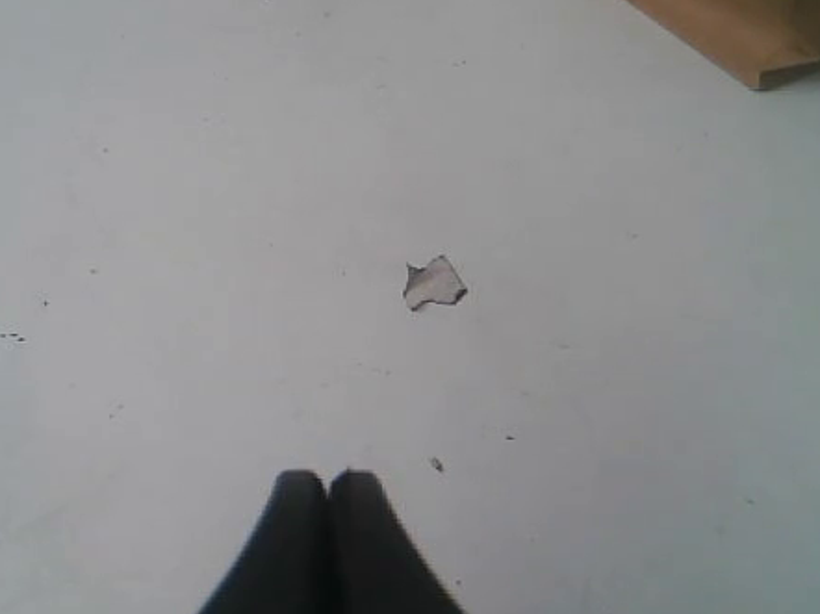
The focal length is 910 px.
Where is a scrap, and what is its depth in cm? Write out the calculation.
Position in the image: (433, 281)
Endpoints: (405, 286), (460, 278)
Size in the image = sqrt((460 - 405)^2 + (286 - 278)^2) = 56 px
Physical size: about 1.9 cm
Depth = focal length * physical size / size in the image = 910 * 1.9 / 56 = 30.9 cm
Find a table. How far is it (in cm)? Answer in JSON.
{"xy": [97, 169], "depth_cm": 35.9}
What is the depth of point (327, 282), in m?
0.309
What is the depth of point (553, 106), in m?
0.362
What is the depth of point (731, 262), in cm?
30.0
